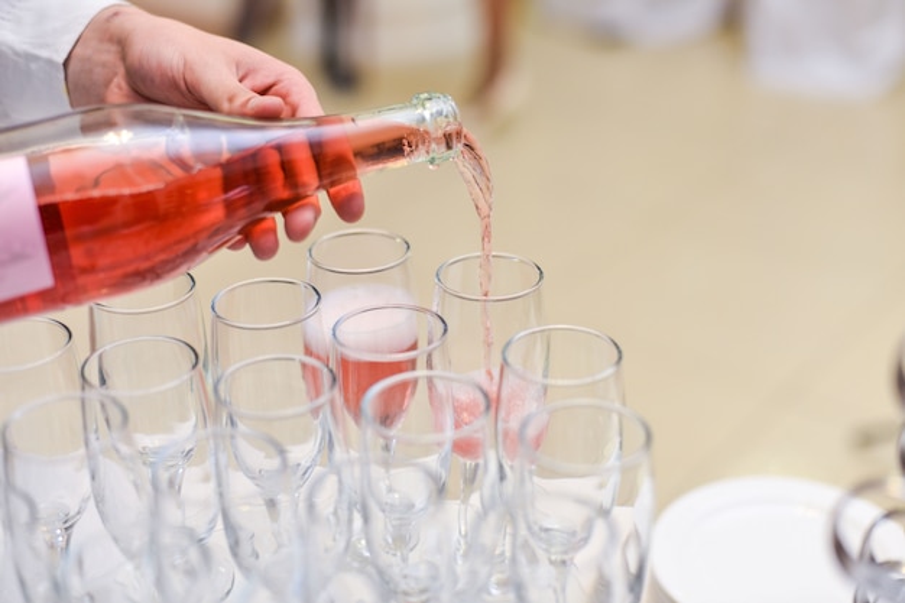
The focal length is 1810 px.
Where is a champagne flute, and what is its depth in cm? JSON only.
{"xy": [486, 317], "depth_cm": 94.9}
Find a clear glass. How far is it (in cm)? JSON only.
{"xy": [158, 417], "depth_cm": 87.0}
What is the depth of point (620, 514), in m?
0.815
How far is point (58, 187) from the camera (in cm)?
91.3
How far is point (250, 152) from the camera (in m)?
0.963
